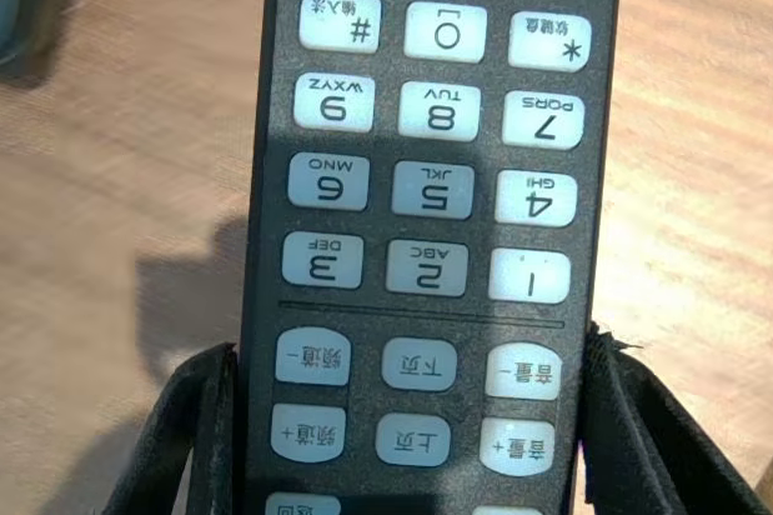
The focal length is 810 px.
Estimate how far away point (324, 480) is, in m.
0.097
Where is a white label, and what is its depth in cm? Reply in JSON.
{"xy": [441, 106], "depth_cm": 9.3}
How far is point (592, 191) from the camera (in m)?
0.095
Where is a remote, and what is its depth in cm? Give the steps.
Position in the image: (441, 13)
Edge pixels: (242, 342), (579, 371)
Size in pixels = sqrt((579 - 242)^2 + (371 - 342)^2) = 338 px
Actual size: about 4.1 cm
Depth = focal length * actual size / size in pixels = 810 * 4.1 / 338 = 9.8 cm
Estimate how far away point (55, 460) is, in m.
0.236
